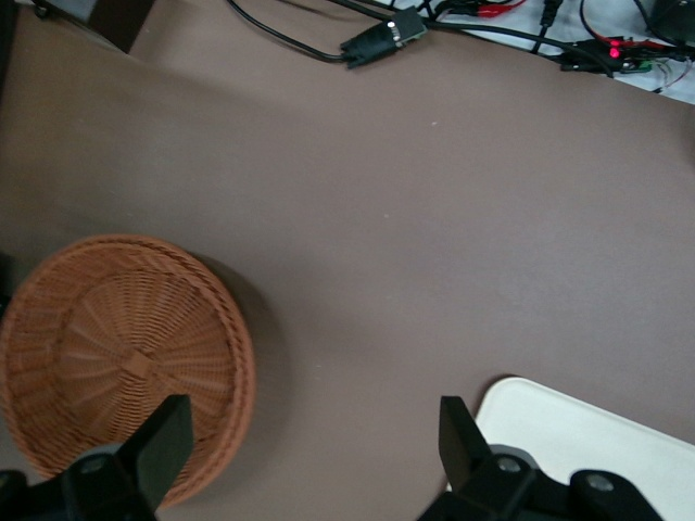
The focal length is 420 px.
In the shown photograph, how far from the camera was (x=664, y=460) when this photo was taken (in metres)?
0.434

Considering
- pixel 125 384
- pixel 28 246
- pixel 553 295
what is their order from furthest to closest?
pixel 28 246 > pixel 125 384 > pixel 553 295

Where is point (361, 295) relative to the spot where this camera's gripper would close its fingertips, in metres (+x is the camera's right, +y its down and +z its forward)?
(0.024, -0.020, 0.303)

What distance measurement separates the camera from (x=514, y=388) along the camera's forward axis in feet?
1.466

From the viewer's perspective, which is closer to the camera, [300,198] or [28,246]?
[300,198]

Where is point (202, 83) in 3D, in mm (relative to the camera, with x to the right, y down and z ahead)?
(-171, -212, 484)

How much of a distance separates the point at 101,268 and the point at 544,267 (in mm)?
486

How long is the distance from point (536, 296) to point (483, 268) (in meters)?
0.063

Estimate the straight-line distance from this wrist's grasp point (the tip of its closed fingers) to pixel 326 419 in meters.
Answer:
0.331

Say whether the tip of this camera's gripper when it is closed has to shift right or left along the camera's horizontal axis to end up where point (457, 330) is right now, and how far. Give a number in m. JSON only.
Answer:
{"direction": "right", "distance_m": 0.128}

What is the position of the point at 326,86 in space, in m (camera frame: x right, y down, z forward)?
(-0.027, -0.201, 0.469)

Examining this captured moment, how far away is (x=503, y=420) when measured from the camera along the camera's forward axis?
44.9cm

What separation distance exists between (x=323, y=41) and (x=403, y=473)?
48.9cm

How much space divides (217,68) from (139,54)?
0.098 metres

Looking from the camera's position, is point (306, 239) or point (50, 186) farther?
point (50, 186)

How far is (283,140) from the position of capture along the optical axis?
1.557 feet

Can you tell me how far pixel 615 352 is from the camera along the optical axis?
1.440 feet

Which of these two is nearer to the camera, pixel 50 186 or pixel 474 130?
pixel 474 130

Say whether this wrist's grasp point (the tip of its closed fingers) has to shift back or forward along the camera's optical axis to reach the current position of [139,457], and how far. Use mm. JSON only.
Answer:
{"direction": "back", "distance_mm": 51}

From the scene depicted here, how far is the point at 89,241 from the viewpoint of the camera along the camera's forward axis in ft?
1.436

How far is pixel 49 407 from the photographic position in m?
0.479

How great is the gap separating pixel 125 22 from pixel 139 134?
0.120 metres

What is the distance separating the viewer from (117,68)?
19.49 inches

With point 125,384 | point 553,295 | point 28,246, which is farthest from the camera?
point 28,246

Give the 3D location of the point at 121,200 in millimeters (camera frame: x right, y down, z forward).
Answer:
(-271, -78, 495)

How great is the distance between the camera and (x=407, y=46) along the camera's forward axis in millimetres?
459
